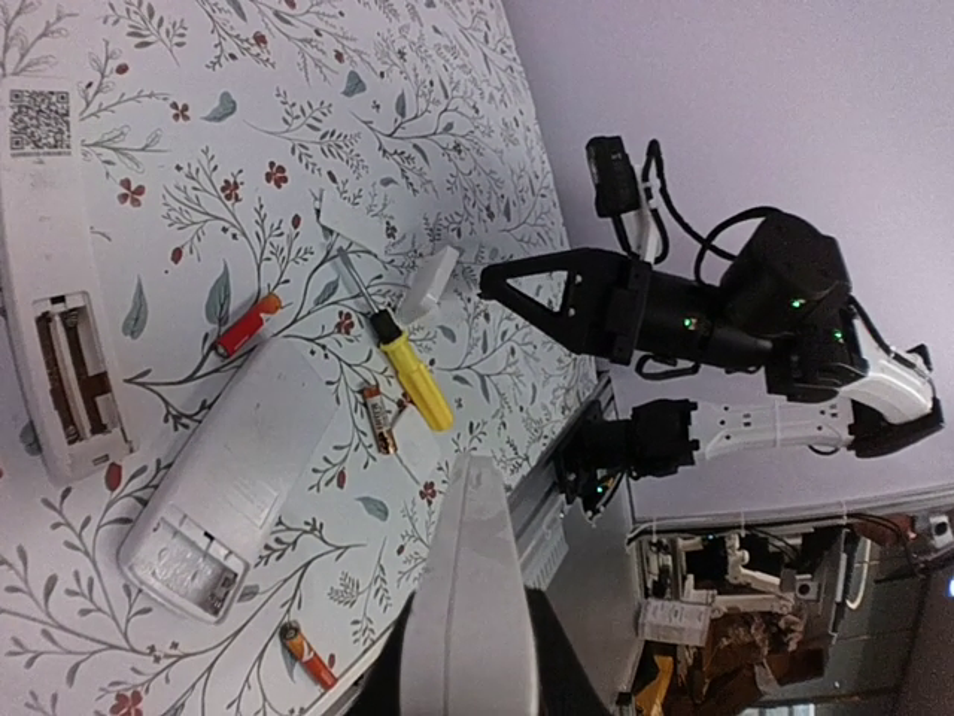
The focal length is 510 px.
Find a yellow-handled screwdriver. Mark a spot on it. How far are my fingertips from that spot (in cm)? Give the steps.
Where the fingertips would meet: at (474, 609), depth ≈ 9.4 cm
Yellow-handled screwdriver: at (415, 379), depth ≈ 32.8 cm
Forward = object depth − fingertip depth = 32.8 − 9.4 = 23.4 cm
Right of the fingertips ≈ -3.8 cm
Down from the fingertips ≈ -3.4 cm
Straight-line distance = √(forward² + right² + down²) = √(23.4² + (-3.8)² + (-3.4)²) = 23.9 cm
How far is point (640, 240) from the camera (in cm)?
31.8
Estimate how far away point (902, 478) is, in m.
0.614
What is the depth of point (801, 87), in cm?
57.8
